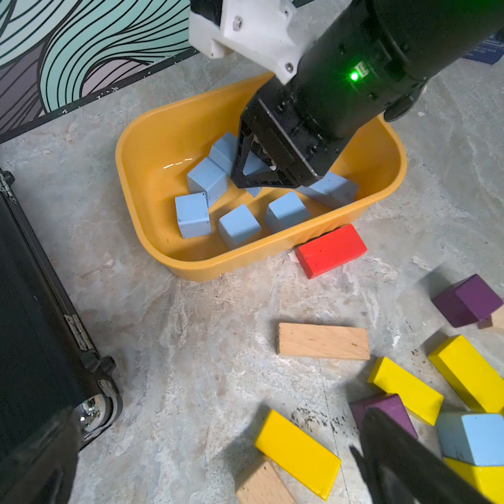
Taking the yellow brick seen at (284, 443) as zero, is the gripper's sideways error toward the camera's left or right? Answer: left
If tape were laid horizontally from the left edge of the picture, which would it reach only using more tape, the yellow brick seen at (284, 443) or the purple cube seen at (469, 301)? Answer: the purple cube
Is the yellow bowl seen at (169, 137) farther from the right or left edge of the photo? Answer: right
